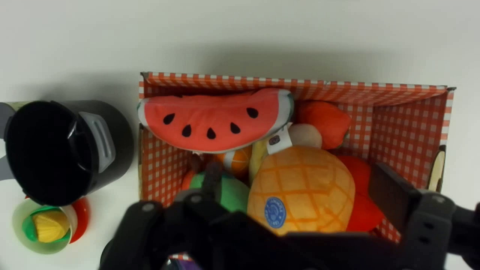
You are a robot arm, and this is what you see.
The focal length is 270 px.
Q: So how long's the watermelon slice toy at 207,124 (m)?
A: The object referred to as the watermelon slice toy at 207,124 is roughly 0.125 m long.
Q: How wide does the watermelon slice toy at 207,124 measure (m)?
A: The watermelon slice toy at 207,124 measures 0.051 m across.
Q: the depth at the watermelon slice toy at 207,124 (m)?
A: The distance from the camera to the watermelon slice toy at 207,124 is 0.243 m.
